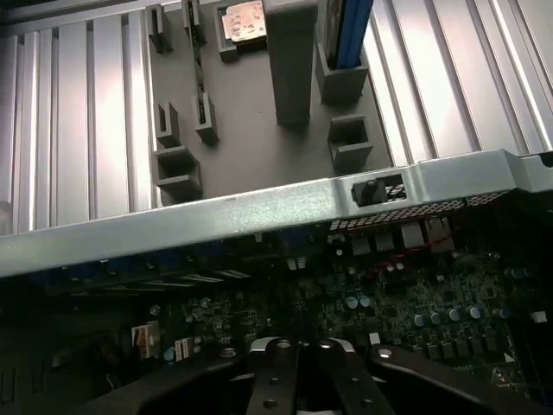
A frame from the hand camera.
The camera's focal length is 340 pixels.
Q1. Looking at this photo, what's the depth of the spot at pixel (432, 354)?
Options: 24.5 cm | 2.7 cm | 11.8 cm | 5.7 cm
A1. 24.5 cm

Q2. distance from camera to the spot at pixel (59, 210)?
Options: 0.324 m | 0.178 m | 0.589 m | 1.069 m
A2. 0.324 m

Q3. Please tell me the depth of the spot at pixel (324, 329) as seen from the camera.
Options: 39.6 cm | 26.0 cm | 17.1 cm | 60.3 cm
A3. 26.0 cm

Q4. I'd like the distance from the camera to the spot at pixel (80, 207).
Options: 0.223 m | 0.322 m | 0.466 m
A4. 0.322 m

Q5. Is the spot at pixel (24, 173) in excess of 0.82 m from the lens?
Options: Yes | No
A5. No

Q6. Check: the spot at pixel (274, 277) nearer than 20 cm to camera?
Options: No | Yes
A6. No

